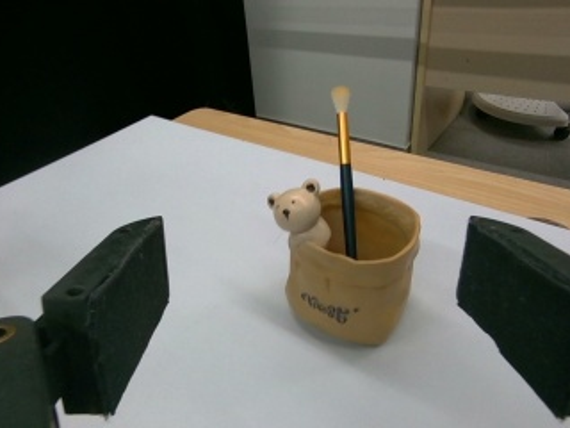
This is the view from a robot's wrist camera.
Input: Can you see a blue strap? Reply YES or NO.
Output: NO
Input: What is the depth value of the spot at pixel x=173, y=195 (centimeters)?
Output: 42.0 cm
Input: At which pixel can you see a pot, and how far away, in centimeters?
Output: x=353, y=271, 20.8 cm
